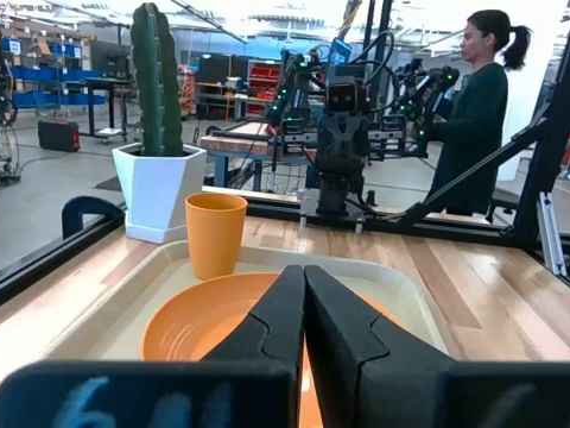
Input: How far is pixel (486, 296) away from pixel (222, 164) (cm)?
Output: They're about 145.6 cm apart.
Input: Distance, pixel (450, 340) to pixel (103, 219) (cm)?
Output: I get 55.0 cm.
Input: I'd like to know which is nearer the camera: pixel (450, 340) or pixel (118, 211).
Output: Pixel (450, 340) is in front.
